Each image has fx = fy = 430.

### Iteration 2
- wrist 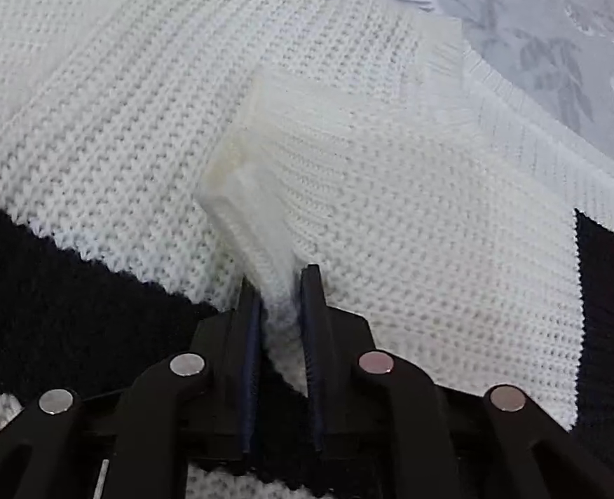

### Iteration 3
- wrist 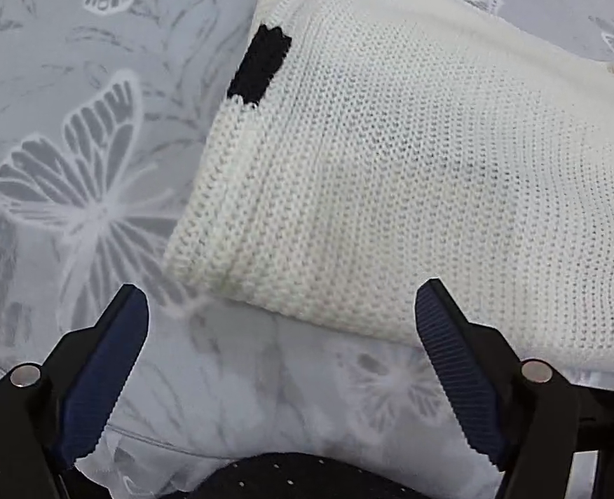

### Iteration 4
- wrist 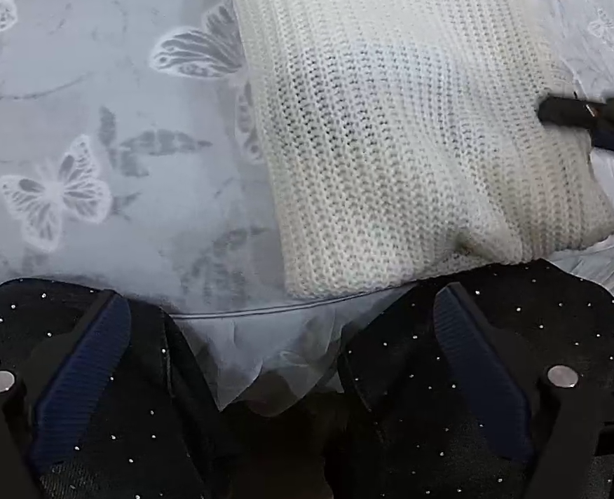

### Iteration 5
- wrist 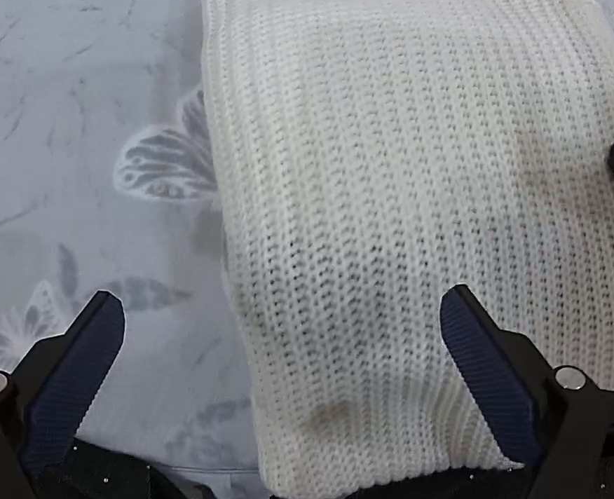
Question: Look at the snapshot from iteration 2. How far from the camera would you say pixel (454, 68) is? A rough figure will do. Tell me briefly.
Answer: Roughly 21 cm.

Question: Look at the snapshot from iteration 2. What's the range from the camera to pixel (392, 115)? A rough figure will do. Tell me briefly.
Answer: About 18 cm from the camera.

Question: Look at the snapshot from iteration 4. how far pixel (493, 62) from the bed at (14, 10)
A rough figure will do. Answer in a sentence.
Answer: They're about 34 cm apart.

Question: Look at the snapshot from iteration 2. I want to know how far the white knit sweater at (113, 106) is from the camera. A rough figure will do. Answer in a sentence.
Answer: I'd say 13 cm.

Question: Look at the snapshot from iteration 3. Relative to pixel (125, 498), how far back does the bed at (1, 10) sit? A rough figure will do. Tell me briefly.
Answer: Just about 4 cm.

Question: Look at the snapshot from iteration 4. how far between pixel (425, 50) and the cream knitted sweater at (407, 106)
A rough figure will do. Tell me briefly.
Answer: About 4 cm apart.

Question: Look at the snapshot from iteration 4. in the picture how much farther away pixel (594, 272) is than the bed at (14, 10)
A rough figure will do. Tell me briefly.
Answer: By about 10 cm.

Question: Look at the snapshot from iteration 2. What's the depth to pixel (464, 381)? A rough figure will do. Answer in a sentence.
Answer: Pixel (464, 381) sits about 15 cm away.

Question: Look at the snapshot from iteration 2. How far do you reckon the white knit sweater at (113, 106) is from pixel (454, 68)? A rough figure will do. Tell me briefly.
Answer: Estimated: 17 cm.

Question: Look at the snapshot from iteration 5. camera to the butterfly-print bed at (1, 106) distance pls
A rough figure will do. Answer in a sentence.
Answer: The butterfly-print bed at (1, 106) sits about 21 cm away.

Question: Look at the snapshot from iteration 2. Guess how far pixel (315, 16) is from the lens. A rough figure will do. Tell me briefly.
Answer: Roughly 18 cm.

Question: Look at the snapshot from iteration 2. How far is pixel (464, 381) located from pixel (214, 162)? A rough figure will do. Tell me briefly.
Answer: About 12 cm.

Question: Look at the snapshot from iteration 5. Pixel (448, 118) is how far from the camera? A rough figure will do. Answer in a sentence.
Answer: It's 15 cm away.

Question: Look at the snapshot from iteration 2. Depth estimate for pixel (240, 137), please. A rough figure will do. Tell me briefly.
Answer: About 15 cm.

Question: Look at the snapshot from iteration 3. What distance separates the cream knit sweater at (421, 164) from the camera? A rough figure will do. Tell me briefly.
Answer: Around 21 cm.

